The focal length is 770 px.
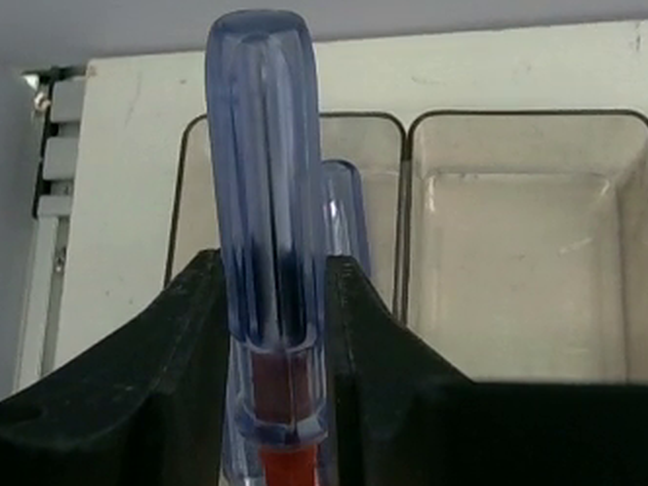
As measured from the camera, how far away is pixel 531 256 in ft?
0.961

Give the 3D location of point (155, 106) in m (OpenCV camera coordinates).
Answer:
(-0.075, -0.061, 0.336)

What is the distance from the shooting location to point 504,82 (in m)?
0.311

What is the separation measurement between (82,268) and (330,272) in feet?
0.720

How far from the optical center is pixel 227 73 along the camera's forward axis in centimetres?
13.5

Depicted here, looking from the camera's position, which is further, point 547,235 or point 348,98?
point 348,98

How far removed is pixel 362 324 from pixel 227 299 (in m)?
0.048

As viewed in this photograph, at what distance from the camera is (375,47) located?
32.4cm

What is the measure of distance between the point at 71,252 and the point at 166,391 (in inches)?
10.16

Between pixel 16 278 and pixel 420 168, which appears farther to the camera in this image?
pixel 16 278

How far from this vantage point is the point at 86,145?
0.338 meters

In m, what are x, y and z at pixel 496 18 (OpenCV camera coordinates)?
(0.071, -0.092, 0.310)

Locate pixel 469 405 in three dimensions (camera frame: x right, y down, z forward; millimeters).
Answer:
(7, 8, 39)

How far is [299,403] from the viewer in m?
0.152

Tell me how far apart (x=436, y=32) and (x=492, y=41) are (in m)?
0.024

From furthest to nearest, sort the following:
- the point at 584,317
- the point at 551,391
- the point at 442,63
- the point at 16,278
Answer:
the point at 16,278, the point at 442,63, the point at 584,317, the point at 551,391

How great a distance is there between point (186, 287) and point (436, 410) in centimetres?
8.8

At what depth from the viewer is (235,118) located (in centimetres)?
13.7

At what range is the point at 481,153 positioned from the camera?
0.288m

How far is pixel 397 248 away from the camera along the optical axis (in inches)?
10.09

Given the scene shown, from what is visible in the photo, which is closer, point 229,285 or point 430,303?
point 229,285

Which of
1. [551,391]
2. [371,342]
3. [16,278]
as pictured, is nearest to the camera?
[551,391]

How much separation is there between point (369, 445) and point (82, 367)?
43mm
